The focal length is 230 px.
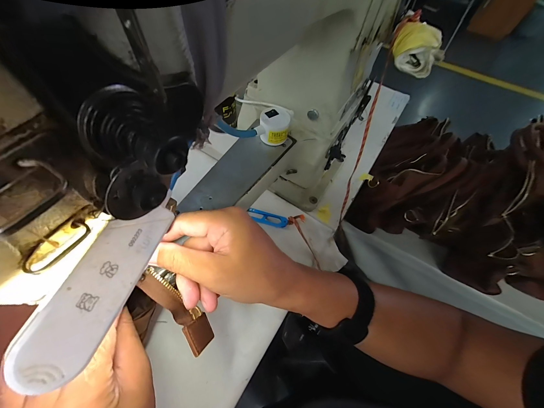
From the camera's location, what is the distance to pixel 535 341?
225mm

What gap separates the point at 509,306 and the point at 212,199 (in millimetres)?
770

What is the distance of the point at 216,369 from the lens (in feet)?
0.949

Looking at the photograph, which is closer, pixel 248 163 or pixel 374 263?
pixel 248 163

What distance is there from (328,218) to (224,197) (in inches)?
9.37

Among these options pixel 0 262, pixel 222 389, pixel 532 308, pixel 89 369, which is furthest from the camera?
pixel 532 308

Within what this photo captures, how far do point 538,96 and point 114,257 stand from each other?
2.589m

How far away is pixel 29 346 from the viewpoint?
0.245ft

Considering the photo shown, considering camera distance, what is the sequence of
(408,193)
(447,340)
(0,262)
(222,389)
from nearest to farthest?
(0,262)
(447,340)
(222,389)
(408,193)

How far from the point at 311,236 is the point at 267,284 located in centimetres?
20.3

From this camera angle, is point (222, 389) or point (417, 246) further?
point (417, 246)

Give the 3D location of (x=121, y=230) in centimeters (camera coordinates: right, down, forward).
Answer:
(-6.6, 1.2, 10.0)

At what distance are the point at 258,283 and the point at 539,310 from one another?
82.3 centimetres

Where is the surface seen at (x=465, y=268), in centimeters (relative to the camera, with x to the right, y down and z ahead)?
(47.4, 15.8, 56.1)

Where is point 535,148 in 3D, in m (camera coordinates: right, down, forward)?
(0.493, -0.103, 0.428)

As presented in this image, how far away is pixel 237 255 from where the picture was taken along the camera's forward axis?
18.3 centimetres

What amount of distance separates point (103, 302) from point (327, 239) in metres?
0.343

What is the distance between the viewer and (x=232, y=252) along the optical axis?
184mm

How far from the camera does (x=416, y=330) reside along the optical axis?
240 mm

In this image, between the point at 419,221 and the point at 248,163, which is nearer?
the point at 248,163

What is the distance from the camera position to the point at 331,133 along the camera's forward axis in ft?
1.002

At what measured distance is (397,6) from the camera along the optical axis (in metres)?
0.215

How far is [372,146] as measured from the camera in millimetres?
537
